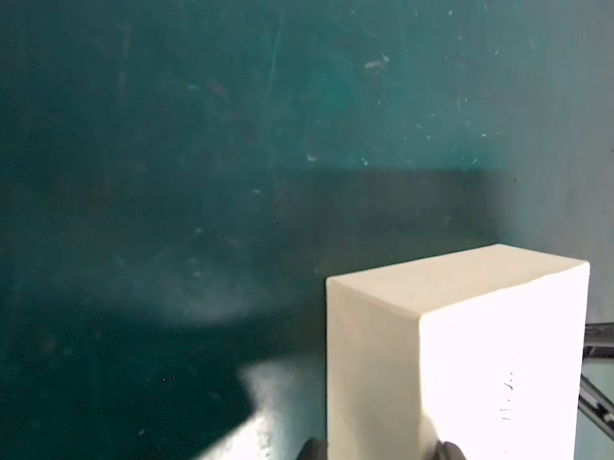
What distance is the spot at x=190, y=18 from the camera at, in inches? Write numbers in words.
Three inches.

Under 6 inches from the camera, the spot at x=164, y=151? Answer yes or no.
Yes.

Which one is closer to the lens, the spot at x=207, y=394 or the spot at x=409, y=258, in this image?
The spot at x=207, y=394.

